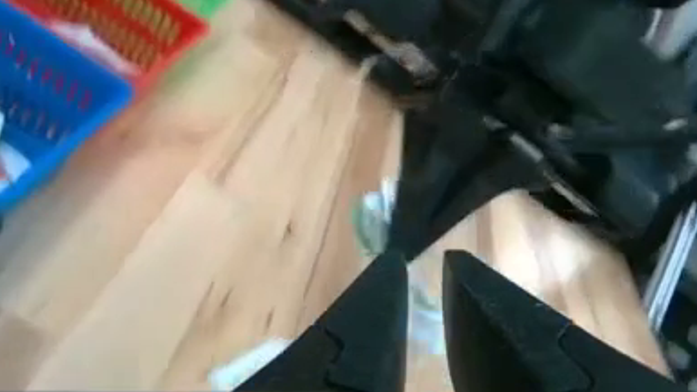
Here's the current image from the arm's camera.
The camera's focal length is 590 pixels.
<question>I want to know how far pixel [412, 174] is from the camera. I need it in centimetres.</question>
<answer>27.6 cm</answer>
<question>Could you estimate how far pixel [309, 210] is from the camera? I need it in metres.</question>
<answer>0.419 m</answer>
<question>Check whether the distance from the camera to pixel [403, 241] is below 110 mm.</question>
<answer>nope</answer>
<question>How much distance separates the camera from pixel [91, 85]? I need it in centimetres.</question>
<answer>29.7 cm</answer>
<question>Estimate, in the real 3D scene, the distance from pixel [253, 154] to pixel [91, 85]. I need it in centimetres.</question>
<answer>14.4 cm</answer>
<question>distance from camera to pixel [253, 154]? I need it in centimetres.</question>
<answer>42.5 cm</answer>
